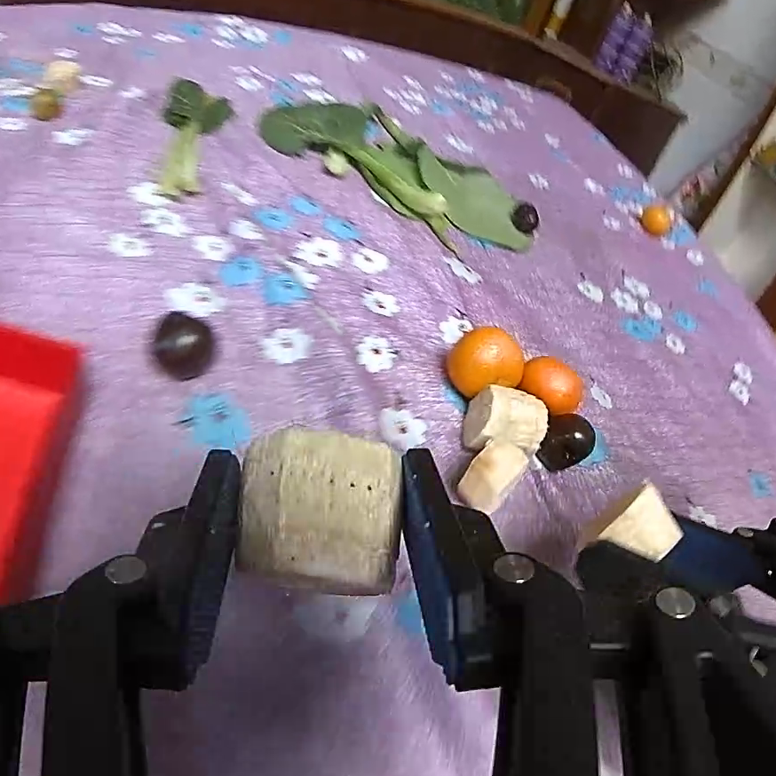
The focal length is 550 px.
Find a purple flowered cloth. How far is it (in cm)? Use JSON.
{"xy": [319, 751], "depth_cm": 13.0}
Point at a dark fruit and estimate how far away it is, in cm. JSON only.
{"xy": [180, 338], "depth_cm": 21.1}
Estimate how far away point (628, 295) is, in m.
0.373
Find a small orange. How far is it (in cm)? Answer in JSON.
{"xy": [486, 354], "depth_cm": 23.4}
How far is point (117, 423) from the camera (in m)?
0.197
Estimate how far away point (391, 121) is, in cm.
45.7
